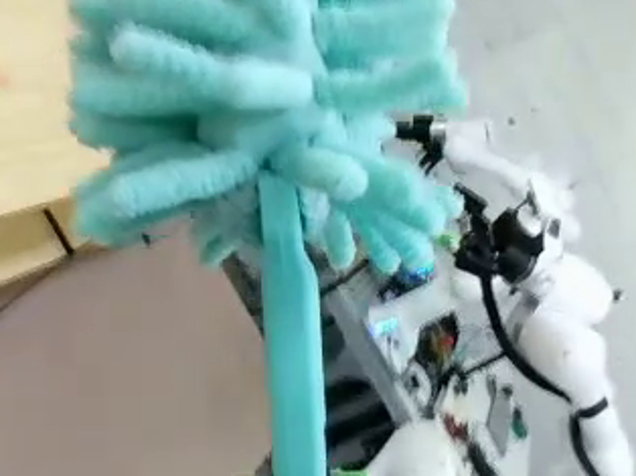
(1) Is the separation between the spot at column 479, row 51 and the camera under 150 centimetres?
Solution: no
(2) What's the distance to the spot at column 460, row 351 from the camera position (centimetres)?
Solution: approx. 289.7 centimetres
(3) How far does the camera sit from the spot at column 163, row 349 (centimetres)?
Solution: approx. 108.4 centimetres
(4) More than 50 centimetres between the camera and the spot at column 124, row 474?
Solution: yes
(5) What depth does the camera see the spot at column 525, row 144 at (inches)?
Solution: approx. 143.1 inches
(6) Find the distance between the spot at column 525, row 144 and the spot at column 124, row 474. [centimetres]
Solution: approx. 314.9 centimetres
